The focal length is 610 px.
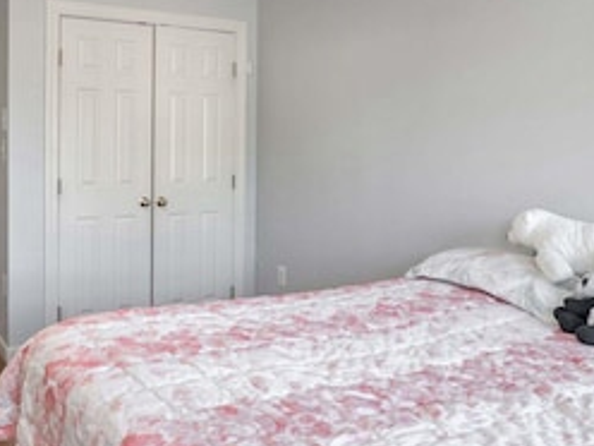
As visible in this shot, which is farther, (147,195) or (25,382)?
(147,195)

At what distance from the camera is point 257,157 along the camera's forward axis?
4.46 m

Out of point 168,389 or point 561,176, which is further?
point 561,176

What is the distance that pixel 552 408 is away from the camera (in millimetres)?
1605

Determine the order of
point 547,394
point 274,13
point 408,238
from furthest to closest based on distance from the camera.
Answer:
point 274,13 → point 408,238 → point 547,394

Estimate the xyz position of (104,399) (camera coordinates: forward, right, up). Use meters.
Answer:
(1.45, -0.46, -0.40)

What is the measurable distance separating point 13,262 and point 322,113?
2.09 m

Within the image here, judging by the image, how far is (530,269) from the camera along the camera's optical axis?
252 cm

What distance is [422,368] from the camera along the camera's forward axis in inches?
71.0

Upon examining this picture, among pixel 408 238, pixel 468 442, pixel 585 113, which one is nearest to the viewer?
pixel 468 442

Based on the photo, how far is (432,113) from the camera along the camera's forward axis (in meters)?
3.20

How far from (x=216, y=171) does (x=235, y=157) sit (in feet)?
0.62

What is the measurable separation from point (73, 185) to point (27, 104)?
577 mm

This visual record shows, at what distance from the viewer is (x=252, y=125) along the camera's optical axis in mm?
4417

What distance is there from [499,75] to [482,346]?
4.60 feet

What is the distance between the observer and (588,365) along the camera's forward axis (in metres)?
1.92

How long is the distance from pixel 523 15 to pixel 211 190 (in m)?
2.30

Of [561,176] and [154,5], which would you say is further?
[154,5]

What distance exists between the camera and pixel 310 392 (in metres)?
1.58

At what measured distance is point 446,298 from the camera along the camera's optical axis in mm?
2493

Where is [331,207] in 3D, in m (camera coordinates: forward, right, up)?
(3.85, 0.18, 0.12)

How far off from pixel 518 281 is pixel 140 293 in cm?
244

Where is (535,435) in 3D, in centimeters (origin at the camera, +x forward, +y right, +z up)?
(145, 47, -42)
